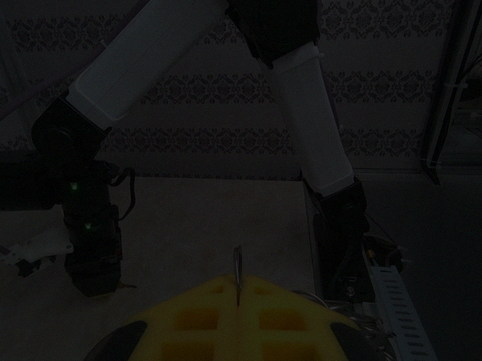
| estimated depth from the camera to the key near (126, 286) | 0.452 meters |
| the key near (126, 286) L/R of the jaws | left |
